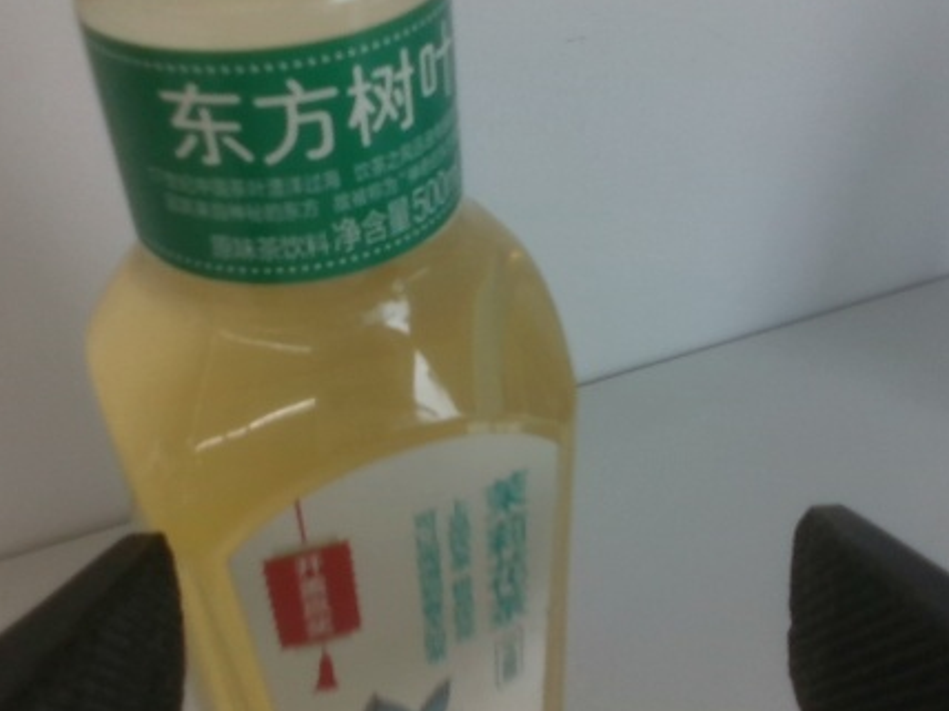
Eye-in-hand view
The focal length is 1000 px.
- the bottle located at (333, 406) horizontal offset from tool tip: Left: 3.7 cm.
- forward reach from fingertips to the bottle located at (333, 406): 13.3 cm.
